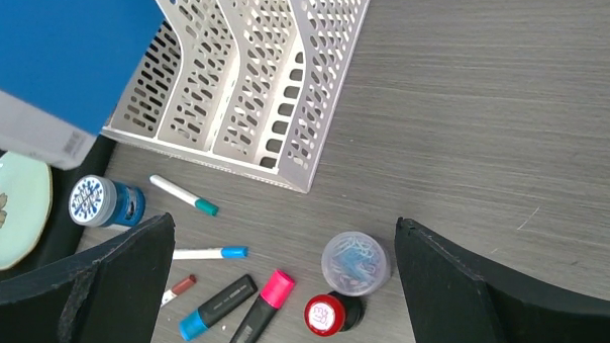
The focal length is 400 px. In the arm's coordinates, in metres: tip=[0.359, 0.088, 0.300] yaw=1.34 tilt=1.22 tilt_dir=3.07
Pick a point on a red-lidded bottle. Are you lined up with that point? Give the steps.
Red-lidded bottle: pixel (332, 313)
Spot straight below the gripper: (385, 272)
Error right in the image ≈ -0.042 m
Error up in the image ≈ -0.035 m
Image right, in the arm's axes = (cos(yaw), sin(yaw)) = (cos(1.34), sin(1.34)) = (0.229, 0.973)
Image up, in the arm's axes = (-sin(yaw), cos(yaw)) = (-0.973, 0.229)
Move = error right · image right + error up · image up = -0.042 · (0.229, 0.973) + (-0.035) · (-0.973, 0.229) = (0.024, -0.049) m
New position = tip + move = (0.359, 0.088) + (0.024, -0.049) = (0.383, 0.039) m
Distance to move = √(0.024² + (-0.049)²) = 0.055 m
Lined up (within 0.02 m)? 0.055 ≥ 0.02, so no
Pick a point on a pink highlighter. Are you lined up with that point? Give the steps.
Pink highlighter: pixel (279, 287)
Spot straight below the gripper: (385, 272)
Error right in the image ≈ -0.119 m
Error up in the image ≈ -0.010 m
Image right, in the arm's axes = (cos(yaw), sin(yaw)) = (cos(1.34), sin(1.34)) = (0.229, 0.973)
Image up, in the arm's axes = (-sin(yaw), cos(yaw)) = (-0.973, 0.229)
Move = error right · image right + error up · image up = -0.119 · (0.229, 0.973) + (-0.010) · (-0.973, 0.229) = (-0.018, -0.118) m
New position = tip + move = (0.359, 0.088) + (-0.018, -0.118) = (0.341, -0.030) m
Distance to move = √((-0.018)² + (-0.118)²) = 0.119 m
Lined up (within 0.02 m)? 0.119 ≥ 0.02, so no
